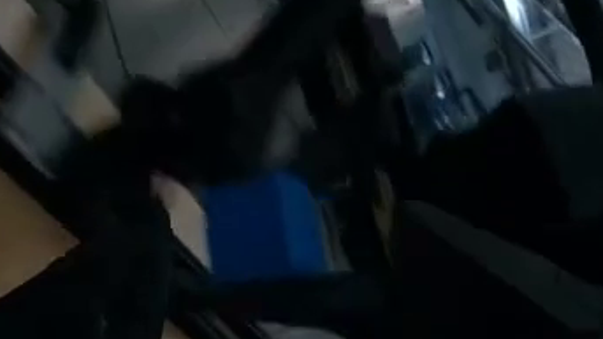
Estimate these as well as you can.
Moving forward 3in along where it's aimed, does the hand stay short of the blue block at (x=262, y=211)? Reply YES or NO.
YES
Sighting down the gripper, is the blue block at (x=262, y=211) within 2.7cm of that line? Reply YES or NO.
NO
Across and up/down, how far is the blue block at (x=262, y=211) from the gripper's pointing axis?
left: 0.1in, down: 1.7in
